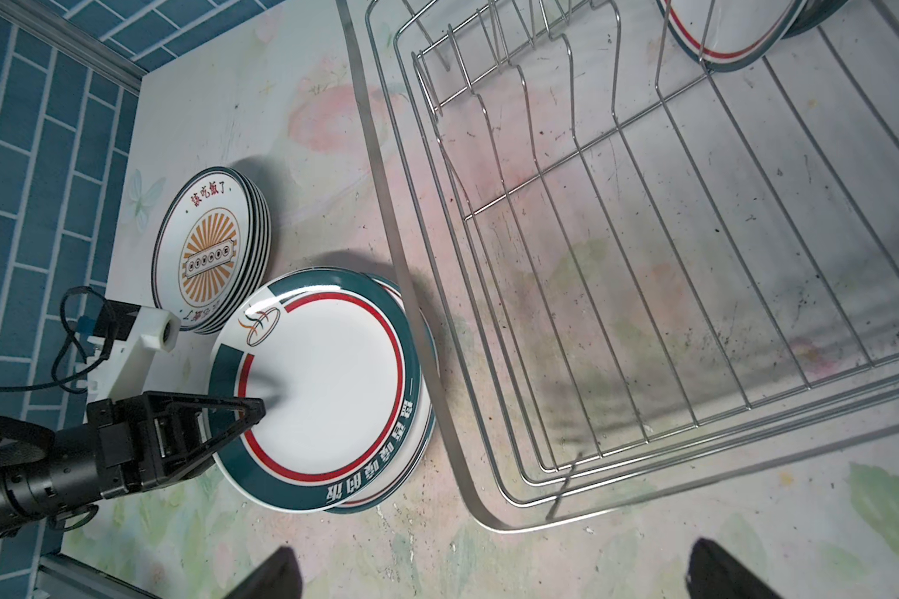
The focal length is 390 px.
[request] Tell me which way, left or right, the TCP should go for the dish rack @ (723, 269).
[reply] right
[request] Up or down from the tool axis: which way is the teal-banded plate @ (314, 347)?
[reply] down
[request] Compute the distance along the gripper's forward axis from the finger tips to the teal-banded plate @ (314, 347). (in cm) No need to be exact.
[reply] 28
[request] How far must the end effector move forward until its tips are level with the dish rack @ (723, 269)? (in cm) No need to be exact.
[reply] 19
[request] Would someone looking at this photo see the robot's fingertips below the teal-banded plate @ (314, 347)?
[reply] yes
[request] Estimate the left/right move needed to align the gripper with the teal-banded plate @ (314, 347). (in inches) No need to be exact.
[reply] 7 left
